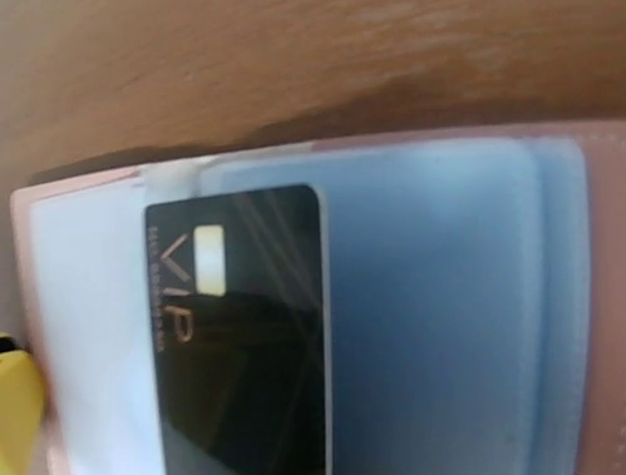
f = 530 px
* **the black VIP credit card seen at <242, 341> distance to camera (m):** 0.08
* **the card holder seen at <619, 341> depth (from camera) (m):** 0.07
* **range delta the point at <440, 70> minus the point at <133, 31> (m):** -0.04
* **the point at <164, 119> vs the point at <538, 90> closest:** point at <538, 90>
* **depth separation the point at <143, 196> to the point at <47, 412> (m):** 0.03
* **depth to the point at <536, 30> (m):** 0.08
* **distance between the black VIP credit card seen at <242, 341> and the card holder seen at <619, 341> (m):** 0.06
